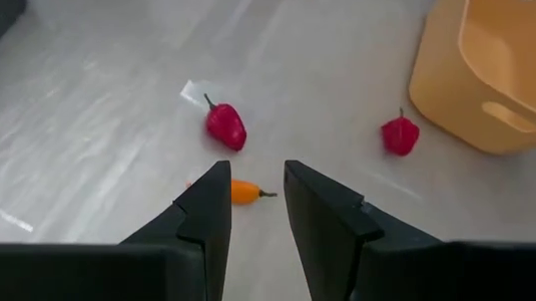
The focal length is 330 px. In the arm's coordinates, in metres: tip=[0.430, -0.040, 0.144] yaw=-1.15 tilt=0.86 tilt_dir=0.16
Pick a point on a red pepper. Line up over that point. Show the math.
Red pepper: pixel (224, 124)
Going straight down, the gripper lands at: (183, 236)
Error right in the image ~ 0.023 m
Error up in the image ~ 0.079 m
Image right, in the arm's axes = (cos(yaw), sin(yaw)) = (cos(-1.15), sin(-1.15)) = (0.408, -0.913)
Image up, in the arm's axes = (-sin(yaw), cos(yaw)) = (0.913, 0.408)
Move = error right * image right + error up * image up = 0.023 * (0.408, -0.913) + 0.079 * (0.913, 0.408) = (0.082, 0.011) m
Goal = tip + move = (0.430, -0.040) + (0.082, 0.011) = (0.512, -0.029) m
Length of the move = sqrt(0.082**2 + 0.011**2) = 0.083 m
Lined up before the move (within 0.02 m)? 0.083 >= 0.02, so no
